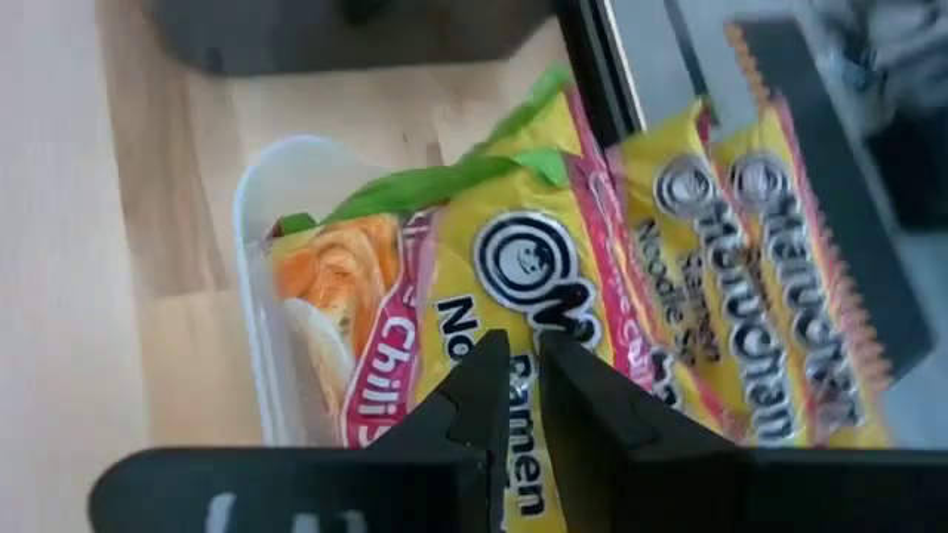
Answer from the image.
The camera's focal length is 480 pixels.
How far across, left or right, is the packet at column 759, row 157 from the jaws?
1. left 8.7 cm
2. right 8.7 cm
2.
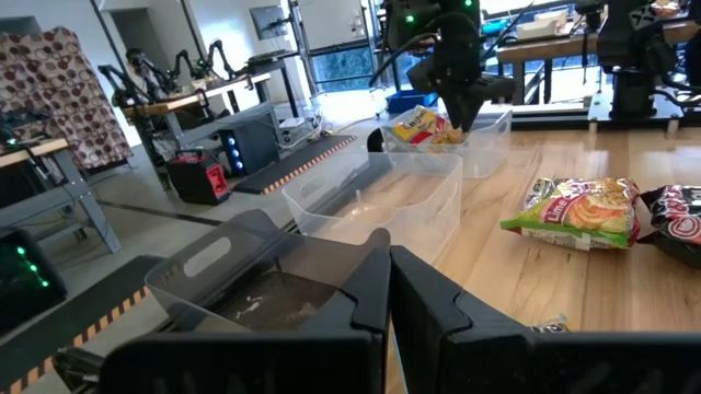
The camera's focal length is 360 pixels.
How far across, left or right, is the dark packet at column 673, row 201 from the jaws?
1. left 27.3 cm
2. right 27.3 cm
2.
